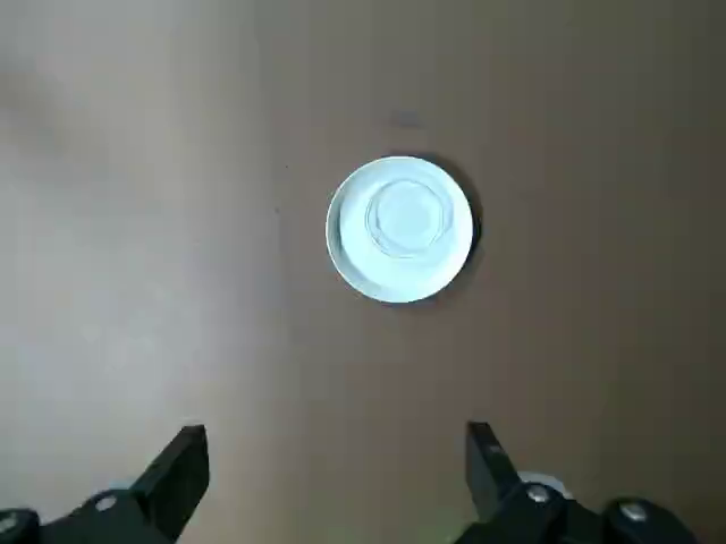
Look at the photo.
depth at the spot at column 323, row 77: 536 millimeters.
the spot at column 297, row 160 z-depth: 557 millimeters.
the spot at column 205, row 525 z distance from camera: 668 millimeters.
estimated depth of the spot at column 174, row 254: 586 millimeters.
